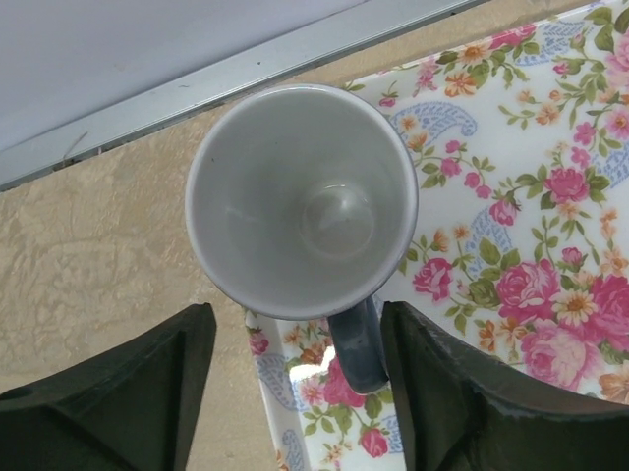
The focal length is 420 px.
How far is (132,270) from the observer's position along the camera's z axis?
231 millimetres

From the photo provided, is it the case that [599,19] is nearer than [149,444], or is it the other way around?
[149,444]

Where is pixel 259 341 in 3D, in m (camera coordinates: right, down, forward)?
(-0.026, 0.050, 0.200)

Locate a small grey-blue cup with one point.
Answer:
[302,201]

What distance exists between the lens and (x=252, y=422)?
213 millimetres

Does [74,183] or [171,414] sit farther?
[74,183]

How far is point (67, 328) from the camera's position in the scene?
0.777 ft

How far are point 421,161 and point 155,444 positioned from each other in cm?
16.0

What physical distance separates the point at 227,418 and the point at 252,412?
0.01 metres

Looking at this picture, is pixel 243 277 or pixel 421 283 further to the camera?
pixel 421 283

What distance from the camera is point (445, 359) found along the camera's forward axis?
8.9 centimetres

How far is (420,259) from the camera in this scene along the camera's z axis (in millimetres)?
198

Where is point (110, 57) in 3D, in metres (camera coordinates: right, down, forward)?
(-0.108, -0.095, 0.226)

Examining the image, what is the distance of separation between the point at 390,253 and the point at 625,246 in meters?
0.13

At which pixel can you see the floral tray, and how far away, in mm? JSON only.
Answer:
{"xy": [587, 196], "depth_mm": 186}

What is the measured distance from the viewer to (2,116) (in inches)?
9.73

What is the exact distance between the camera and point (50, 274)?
0.791 feet

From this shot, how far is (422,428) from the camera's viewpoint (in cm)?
9.8

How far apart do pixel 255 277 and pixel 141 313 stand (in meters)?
0.13
